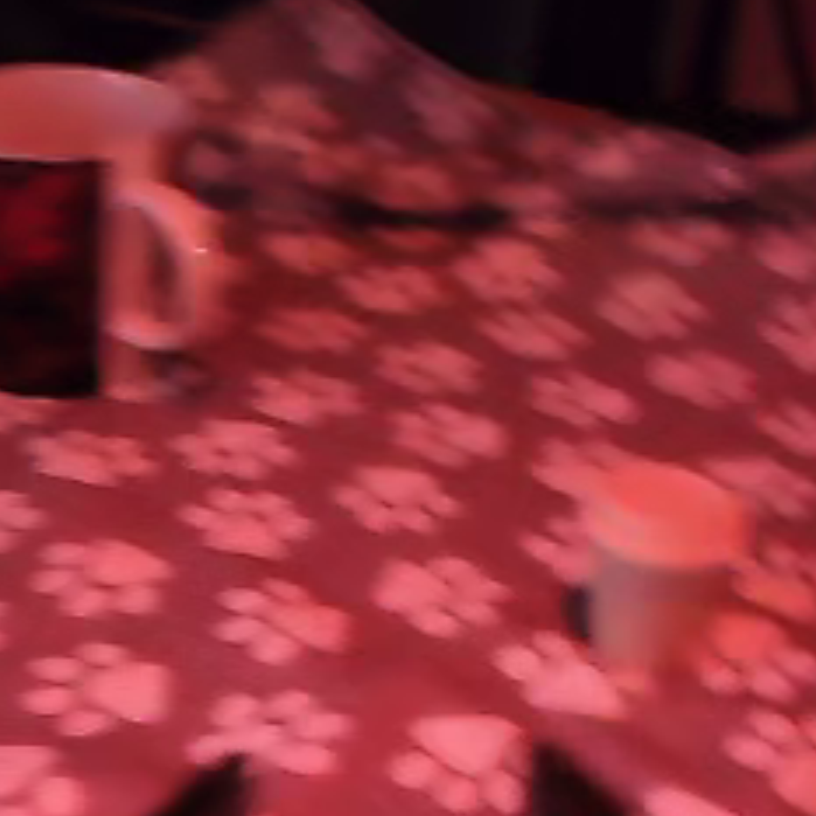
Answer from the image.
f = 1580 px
Before I do anything, I need to know how wide the cup located at (670, 530) is. Tell me briefly.
The cup located at (670, 530) is roughly 0.030 metres across.
The cup located at (670, 530) is how far from the camera? Tell me briefly.
From where the picture was taken, the cup located at (670, 530) is about 0.347 metres away.
